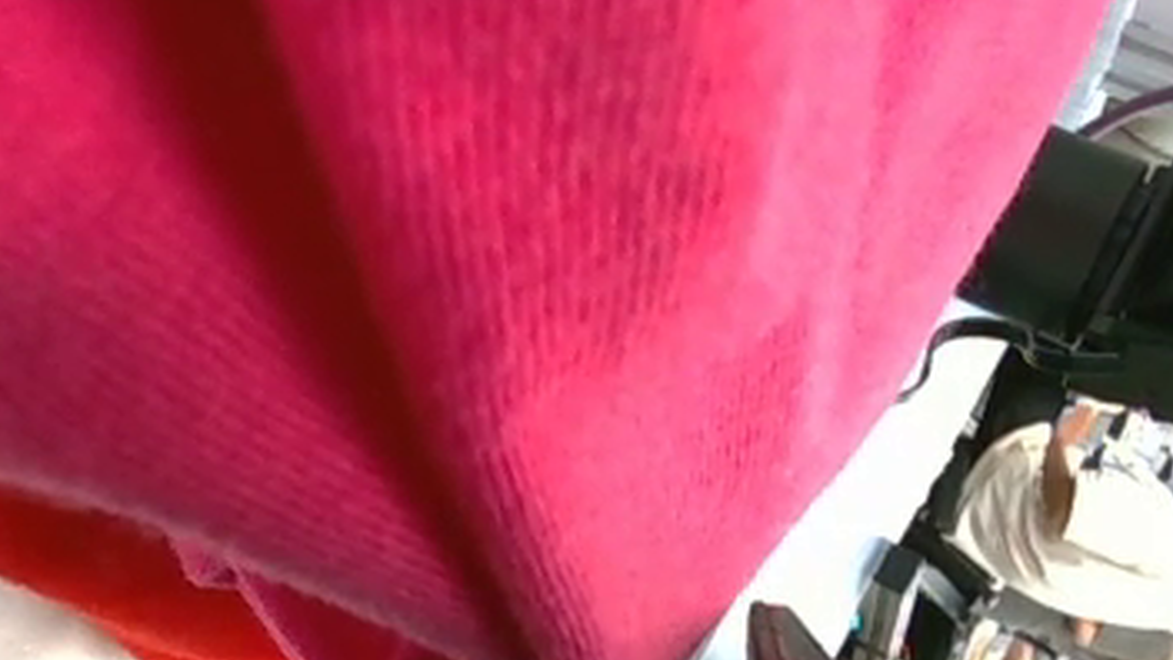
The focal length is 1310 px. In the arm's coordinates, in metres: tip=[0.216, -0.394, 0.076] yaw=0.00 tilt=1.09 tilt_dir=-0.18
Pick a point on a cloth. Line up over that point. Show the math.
Cloth: pixel (111, 571)
Going straight down, the gripper lands at: (282, 438)
Gap right in the picture ≈ -0.029 m
Gap up in the picture ≈ 0.024 m, ignoring height (the point only appears below the landing spot because of the viewpoint)
Picture right, in the arm's axes = (cos(yaw), sin(yaw)) = (cos(0.00), sin(0.00)) = (1.000, 0.000)
Picture up, in the arm's axes = (-sin(yaw), cos(yaw)) = (0.000, 1.000)
Move = gap right × picture right + gap up × picture up = -0.029 × (1.000, 0.000) + 0.024 × (0.000, 1.000) = (-0.029, 0.024) m
New position = tip + move = (0.216, -0.394) + (-0.029, 0.024) = (0.187, -0.370) m
Distance to move = √((-0.029)² + 0.024²) = 0.038 m
Lined up before moving (within 0.02 m)? 0.038 ≥ 0.02, so no
